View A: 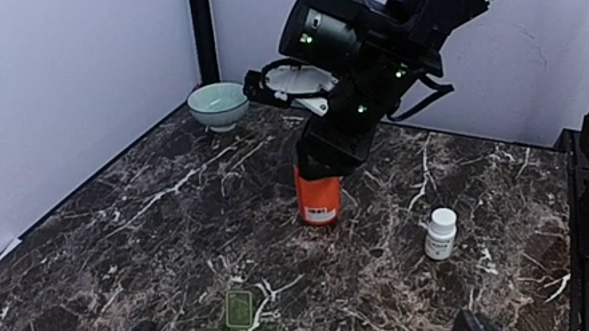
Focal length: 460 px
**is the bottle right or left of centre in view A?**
right

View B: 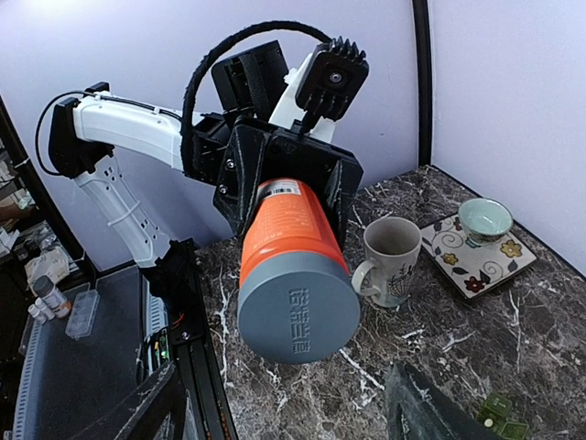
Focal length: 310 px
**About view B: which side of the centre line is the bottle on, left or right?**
left

